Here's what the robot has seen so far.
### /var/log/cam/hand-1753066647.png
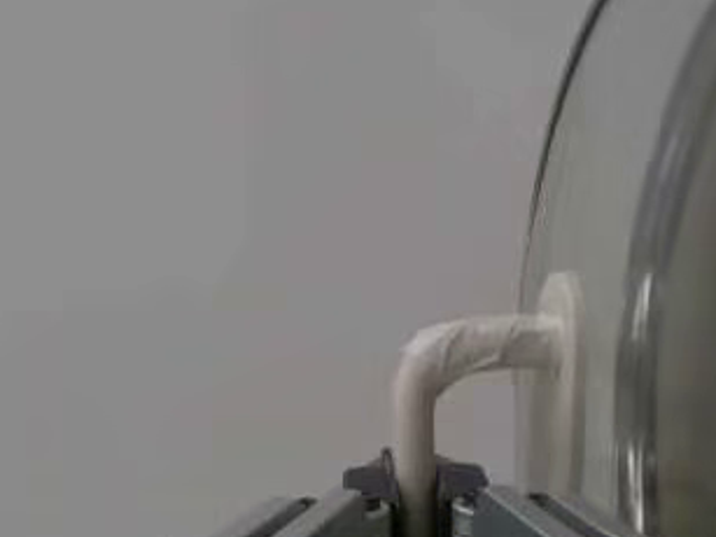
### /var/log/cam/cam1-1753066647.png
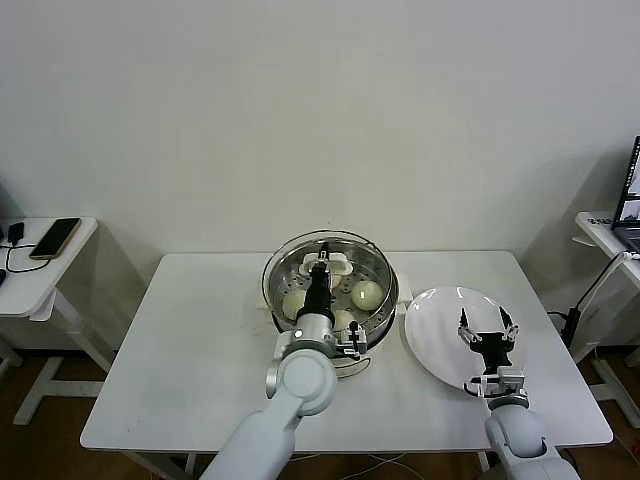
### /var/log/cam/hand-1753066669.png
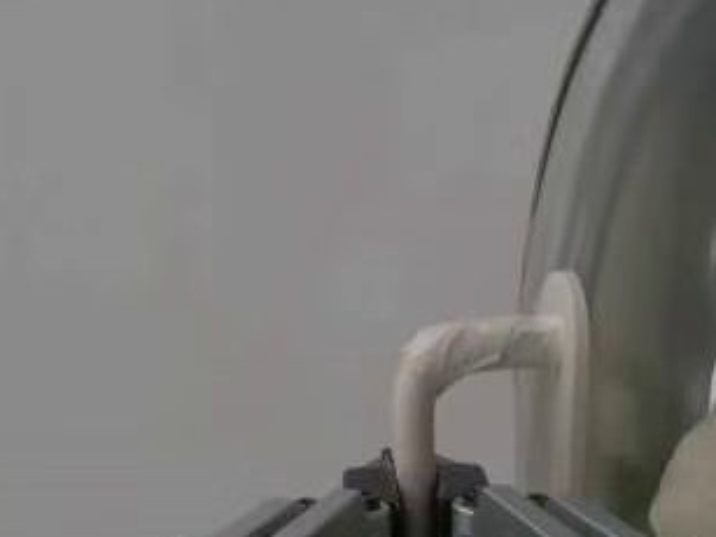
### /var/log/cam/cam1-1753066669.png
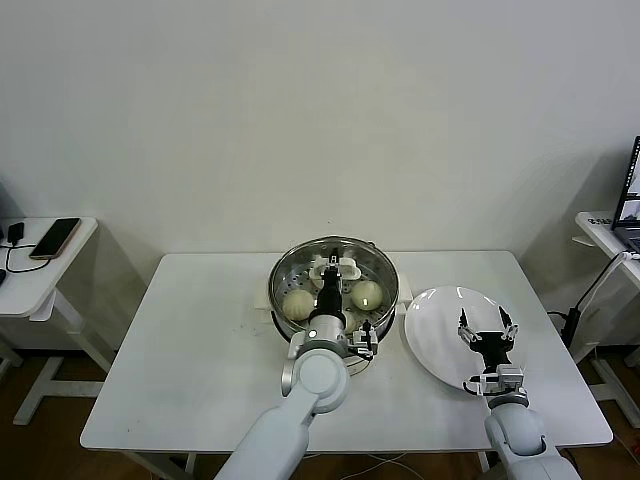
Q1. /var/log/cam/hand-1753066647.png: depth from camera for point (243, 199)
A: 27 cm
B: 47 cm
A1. B

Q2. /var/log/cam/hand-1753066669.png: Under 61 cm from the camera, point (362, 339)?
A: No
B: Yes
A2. B

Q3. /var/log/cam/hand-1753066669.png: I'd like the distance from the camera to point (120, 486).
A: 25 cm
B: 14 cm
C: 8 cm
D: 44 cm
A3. D

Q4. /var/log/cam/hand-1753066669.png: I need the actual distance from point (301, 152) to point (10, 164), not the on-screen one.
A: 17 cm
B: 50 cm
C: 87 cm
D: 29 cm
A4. A

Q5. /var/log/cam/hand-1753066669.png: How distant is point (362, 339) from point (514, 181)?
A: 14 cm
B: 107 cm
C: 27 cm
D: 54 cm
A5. A

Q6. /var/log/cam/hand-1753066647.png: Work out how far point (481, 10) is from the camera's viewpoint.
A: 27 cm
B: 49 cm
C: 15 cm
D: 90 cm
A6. B

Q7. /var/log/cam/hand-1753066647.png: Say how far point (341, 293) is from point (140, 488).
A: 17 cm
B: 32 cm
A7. A

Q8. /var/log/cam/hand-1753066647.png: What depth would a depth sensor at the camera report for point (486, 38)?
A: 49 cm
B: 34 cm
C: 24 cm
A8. A

